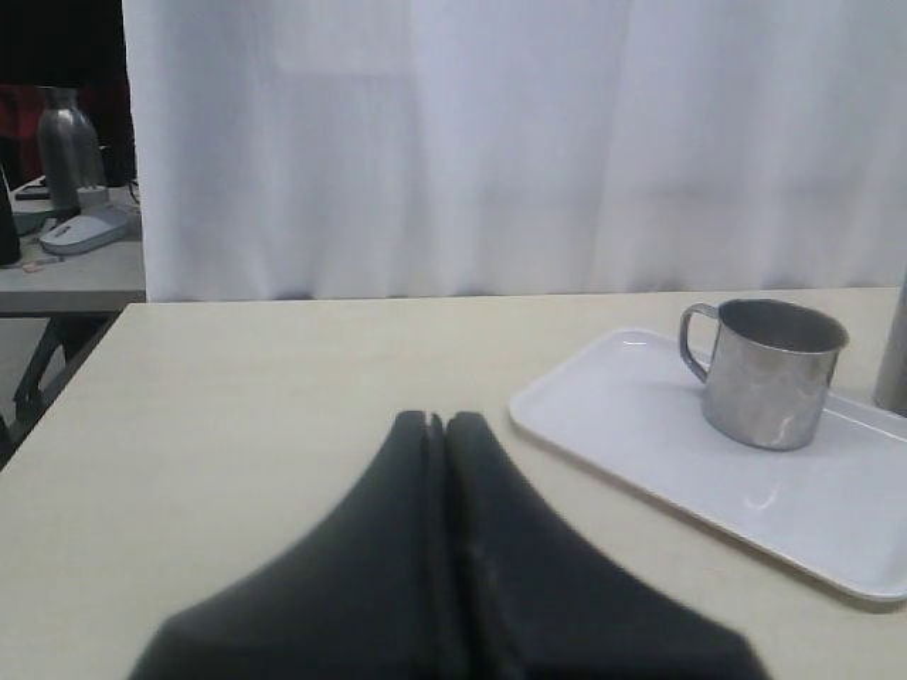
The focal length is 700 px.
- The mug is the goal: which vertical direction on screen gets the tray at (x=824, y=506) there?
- up
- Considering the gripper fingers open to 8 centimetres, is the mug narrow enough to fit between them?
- nope
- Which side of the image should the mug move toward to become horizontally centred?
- left
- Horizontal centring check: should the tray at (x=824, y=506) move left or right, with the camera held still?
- left
